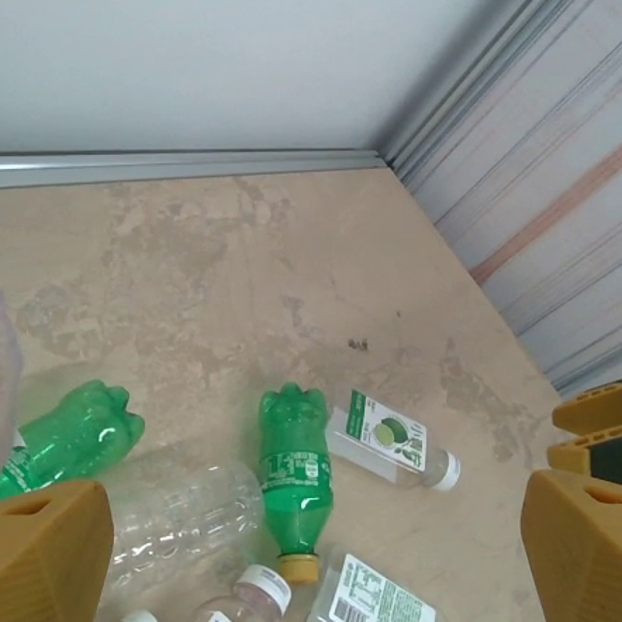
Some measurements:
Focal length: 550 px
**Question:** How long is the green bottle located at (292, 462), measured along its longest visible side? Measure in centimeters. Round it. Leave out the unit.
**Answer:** 14

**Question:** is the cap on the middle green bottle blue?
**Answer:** no, it's yellow-orange.

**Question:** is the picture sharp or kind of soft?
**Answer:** a bit soft and grainy

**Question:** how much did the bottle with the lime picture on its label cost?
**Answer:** i can't tell what it cost from the photo.

